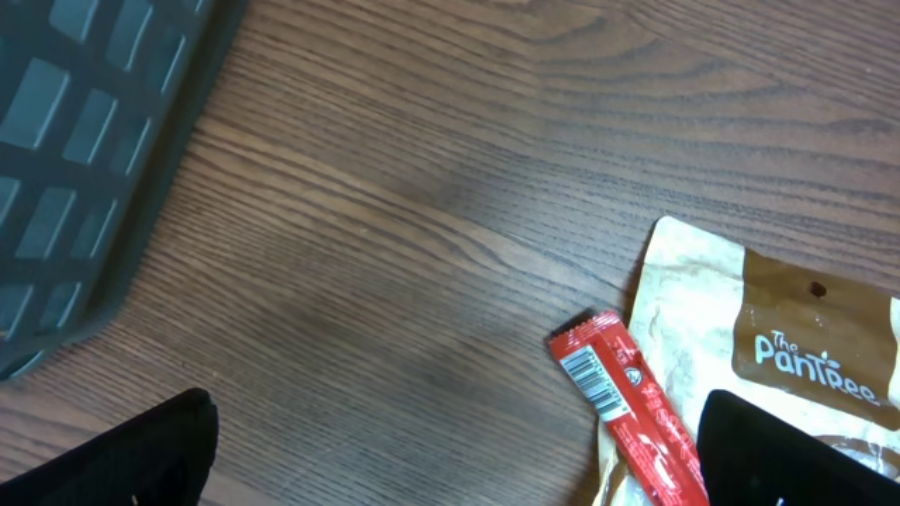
- the red stick packet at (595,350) forward separation from the jaw tips along the gripper's pointing direction: 9.5 centimetres.
- the brown snack pouch at (774,331) forward separation from the jaw tips along the gripper's pointing direction: 9.4 centimetres.
- gripper lateral delta to the brown snack pouch at (774,331): Right 14.3 centimetres.
